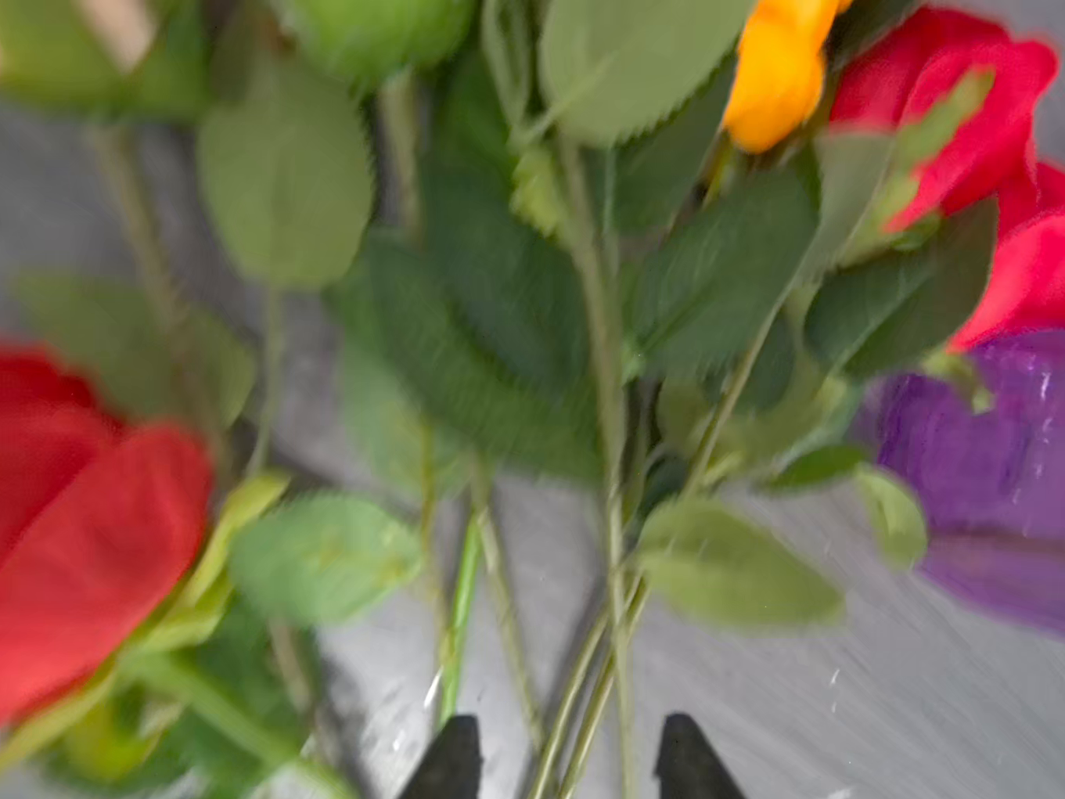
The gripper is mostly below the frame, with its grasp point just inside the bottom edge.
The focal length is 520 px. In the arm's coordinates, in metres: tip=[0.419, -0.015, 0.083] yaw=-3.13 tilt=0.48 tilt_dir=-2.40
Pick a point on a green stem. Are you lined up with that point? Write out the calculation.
Green stem: pixel (115, 145)
Spot straight below the gripper: (479, 599)
Error right in the picture ≈ -0.075 m
Error up in the picture ≈ 0.107 m
Picture right, in the arm's axes = (cos(yaw), sin(yaw)) = (cos(-3.13), sin(-3.13)) = (-1.000, -0.012)
Picture up, in the arm's axes = (-sin(yaw), cos(yaw)) = (0.012, -1.000)
Move = error right × picture right + error up × picture up = -0.075 × (-1.000, -0.012) + 0.107 × (0.012, -1.000) = (0.076, -0.106) m
Target = tip + move = (0.419, -0.015) + (0.076, -0.106) = (0.495, -0.121) m
Distance to move = √(0.076² + (-0.106)²) = 0.130 m
Lined up (within 0.02 m)? 0.130 ≥ 0.02, so no
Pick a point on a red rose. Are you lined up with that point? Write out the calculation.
Red rose: pixel (0, 523)
Spot straight below the gripper: (479, 599)
Error right in the picture ≈ -0.083 m
Error up in the picture ≈ 0.043 m
Picture right, in the arm's axes = (cos(yaw), sin(yaw)) = (cos(-3.13), sin(-3.13)) = (-1.000, -0.012)
Picture up, in the arm's axes = (-sin(yaw), cos(yaw)) = (0.012, -1.000)
Move = error right × picture right + error up × picture up = -0.083 × (-1.000, -0.012) + 0.043 × (0.012, -1.000) = (0.084, -0.042) m
Target = tip + move = (0.419, -0.015) + (0.084, -0.042) = (0.503, -0.057) m
Distance to move = √(0.084² + (-0.042)²) = 0.094 m
Lined up (within 0.02 m)? 0.094 ≥ 0.02, so no
